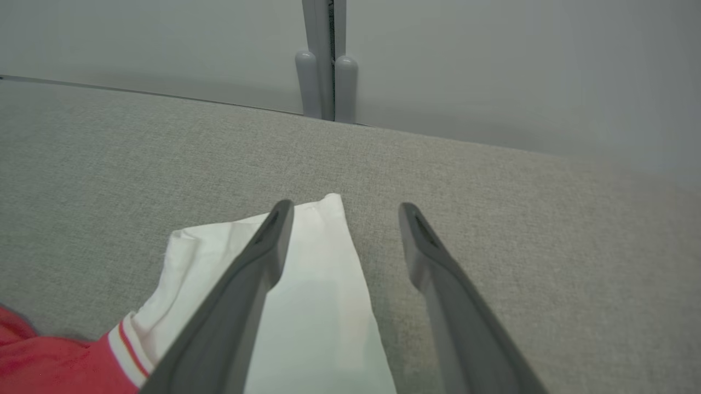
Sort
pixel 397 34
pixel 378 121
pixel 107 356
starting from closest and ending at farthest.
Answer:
pixel 107 356 → pixel 397 34 → pixel 378 121

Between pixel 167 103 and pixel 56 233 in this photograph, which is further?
pixel 167 103

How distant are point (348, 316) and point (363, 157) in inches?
4.88

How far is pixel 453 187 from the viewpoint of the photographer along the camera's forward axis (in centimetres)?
21.4

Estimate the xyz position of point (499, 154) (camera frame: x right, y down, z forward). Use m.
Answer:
(0.134, -0.035, 0.238)

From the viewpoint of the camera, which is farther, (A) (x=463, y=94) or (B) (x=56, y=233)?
(A) (x=463, y=94)

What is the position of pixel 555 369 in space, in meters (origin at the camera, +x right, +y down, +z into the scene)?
(0.123, 0.105, 0.153)

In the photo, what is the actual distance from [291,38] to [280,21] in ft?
0.101

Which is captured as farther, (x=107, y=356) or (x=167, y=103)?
(x=167, y=103)

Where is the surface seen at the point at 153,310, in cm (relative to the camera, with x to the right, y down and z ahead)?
(-11.1, 6.6, 14.9)

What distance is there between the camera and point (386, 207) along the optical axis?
19.8 cm

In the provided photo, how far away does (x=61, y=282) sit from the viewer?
16.0 centimetres

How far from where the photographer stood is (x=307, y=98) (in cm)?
54.8

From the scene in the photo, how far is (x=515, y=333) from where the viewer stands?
161 millimetres

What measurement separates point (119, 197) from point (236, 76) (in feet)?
1.395

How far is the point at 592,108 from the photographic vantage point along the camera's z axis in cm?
41.7

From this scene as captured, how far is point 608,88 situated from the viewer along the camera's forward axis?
15.06 inches

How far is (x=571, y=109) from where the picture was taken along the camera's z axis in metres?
0.431

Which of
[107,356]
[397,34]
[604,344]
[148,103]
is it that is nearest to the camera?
[107,356]

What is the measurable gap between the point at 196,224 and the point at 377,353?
0.144 m

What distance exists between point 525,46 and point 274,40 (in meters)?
0.385

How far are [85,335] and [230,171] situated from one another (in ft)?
0.435

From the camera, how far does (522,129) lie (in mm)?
496
